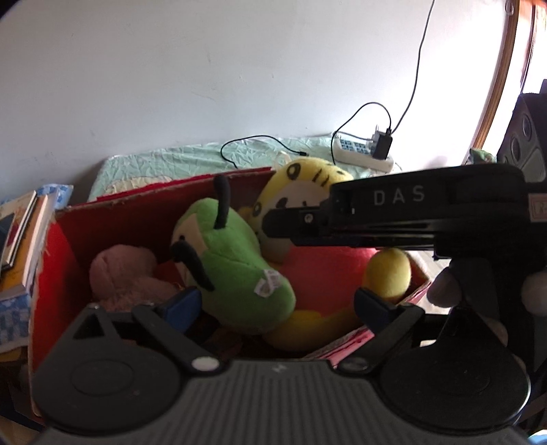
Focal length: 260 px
In terms of distance from the camera, by what margin does the surface at (298,92) exceed the surface at (276,203)? A rough figure will do.
about 378 millimeters
Is the surface at (98,323) farther from the camera than the surface at (457,78), or is it the other way around?
the surface at (457,78)
Give me the range from the camera to the surface at (194,53). A rough figure will do.
about 437 millimeters
How much further from the camera does the surface at (428,134) appear to be than the surface at (445,346)? A rough figure will do.
about 837 millimeters
